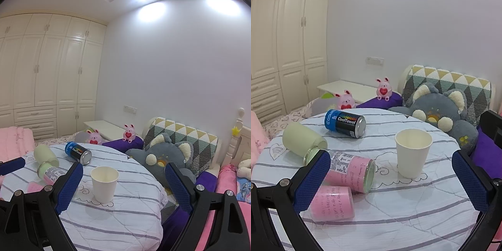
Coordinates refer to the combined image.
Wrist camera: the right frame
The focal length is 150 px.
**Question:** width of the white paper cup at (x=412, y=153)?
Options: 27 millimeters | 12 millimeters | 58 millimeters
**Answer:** 58 millimeters

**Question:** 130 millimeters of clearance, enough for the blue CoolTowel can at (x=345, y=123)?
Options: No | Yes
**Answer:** Yes

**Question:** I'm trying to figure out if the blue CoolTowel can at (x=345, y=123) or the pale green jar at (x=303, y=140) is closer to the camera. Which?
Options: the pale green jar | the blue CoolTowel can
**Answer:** the pale green jar

